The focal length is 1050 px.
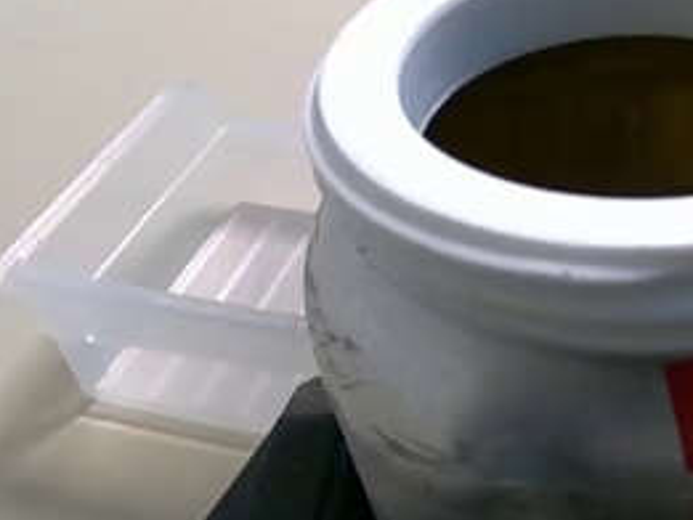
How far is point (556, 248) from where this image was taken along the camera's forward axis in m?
0.061

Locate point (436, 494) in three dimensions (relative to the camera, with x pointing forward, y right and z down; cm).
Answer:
(7.3, 0.6, 1.7)

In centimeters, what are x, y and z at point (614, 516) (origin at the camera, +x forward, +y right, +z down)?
(6.6, 1.7, 1.7)

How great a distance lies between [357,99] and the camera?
0.076m

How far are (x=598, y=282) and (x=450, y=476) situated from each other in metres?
0.019

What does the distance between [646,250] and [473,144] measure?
0.116 ft

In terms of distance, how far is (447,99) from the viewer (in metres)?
0.088

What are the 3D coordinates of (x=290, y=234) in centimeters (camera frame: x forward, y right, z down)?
(34.5, -1.6, -0.8)

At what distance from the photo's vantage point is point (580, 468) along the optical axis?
0.065 metres

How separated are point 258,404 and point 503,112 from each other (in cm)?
19.2

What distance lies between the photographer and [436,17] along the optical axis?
0.279 feet

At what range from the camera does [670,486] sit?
0.064 metres

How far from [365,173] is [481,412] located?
0.056 feet

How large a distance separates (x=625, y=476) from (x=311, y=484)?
0.114ft

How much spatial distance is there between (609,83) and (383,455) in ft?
0.133

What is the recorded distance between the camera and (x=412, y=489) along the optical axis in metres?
0.075

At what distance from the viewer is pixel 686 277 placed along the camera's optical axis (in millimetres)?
59

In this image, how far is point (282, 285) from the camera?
327 mm
